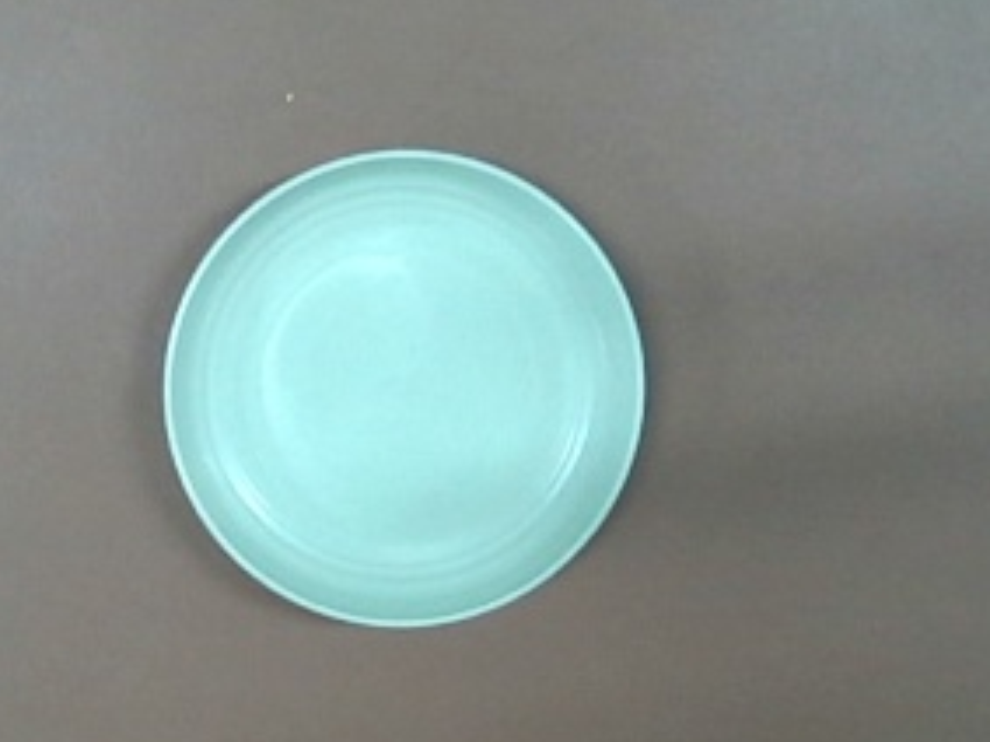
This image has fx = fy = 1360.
> 10cm wide hole, the plate at pixel [407, 351] pass or not
no
